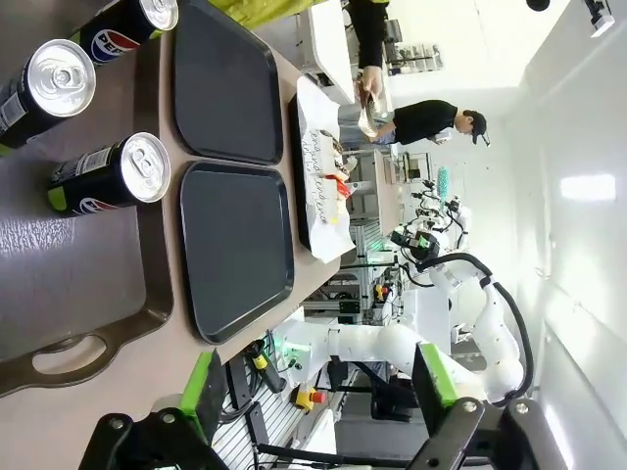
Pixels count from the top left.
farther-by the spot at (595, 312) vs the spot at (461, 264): 1.07 m
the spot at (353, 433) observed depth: 4.28 m
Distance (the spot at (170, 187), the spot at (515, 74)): 4.14 m
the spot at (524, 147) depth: 3.60 m
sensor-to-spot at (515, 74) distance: 3.20 m
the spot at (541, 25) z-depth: 2.49 m
